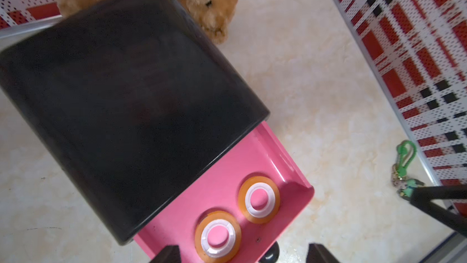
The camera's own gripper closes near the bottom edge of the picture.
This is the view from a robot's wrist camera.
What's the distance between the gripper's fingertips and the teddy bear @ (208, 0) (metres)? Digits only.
0.400
